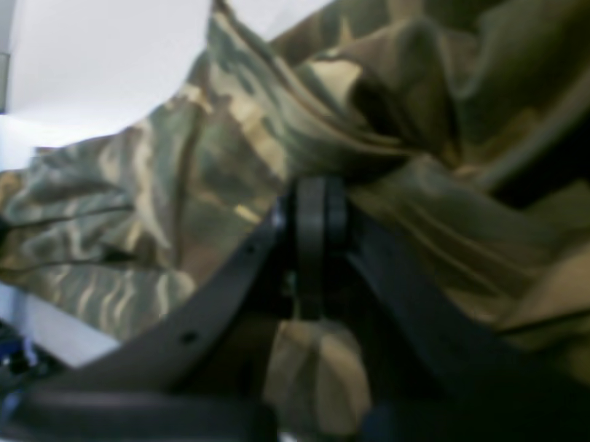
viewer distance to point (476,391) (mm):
46
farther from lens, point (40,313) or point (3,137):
point (3,137)
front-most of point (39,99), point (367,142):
point (367,142)
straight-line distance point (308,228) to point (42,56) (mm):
537
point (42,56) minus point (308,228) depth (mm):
366
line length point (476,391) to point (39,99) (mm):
569
